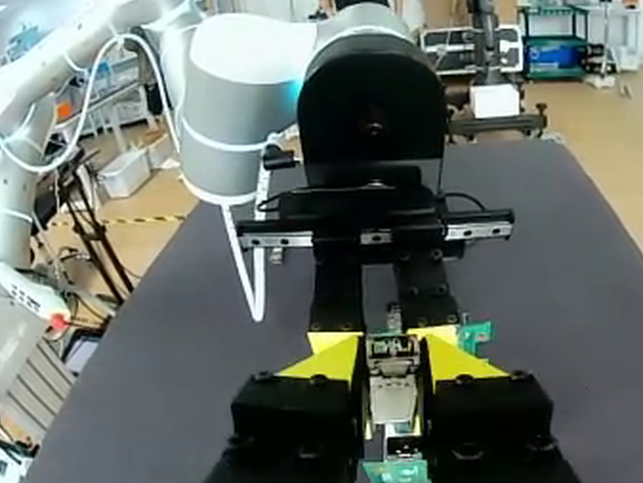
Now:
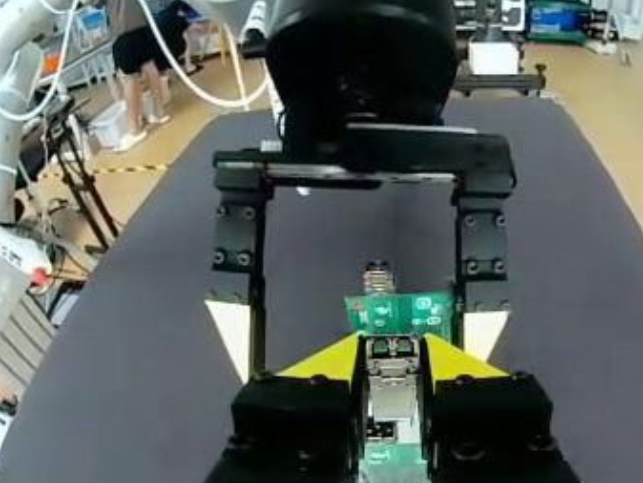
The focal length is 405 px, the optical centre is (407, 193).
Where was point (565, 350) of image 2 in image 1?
[576, 375]
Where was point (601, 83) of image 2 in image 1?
[602, 117]
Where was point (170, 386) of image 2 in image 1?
[194, 425]
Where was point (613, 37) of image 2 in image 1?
[611, 70]
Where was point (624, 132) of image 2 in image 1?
[627, 164]
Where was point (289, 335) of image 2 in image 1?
hidden
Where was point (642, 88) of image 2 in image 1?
[642, 119]
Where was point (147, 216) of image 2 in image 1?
[164, 266]
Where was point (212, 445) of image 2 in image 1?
hidden
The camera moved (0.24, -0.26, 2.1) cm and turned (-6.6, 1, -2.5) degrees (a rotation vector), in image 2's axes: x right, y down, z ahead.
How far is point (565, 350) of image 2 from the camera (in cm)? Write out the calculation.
Match in image 1: (576, 375)
Lens distortion: too large to triangulate
Estimated depth ~ 30.3 cm
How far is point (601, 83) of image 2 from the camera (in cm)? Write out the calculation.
Match in image 1: (602, 117)
Lens distortion: too large to triangulate
Estimated depth ~ 267.0 cm
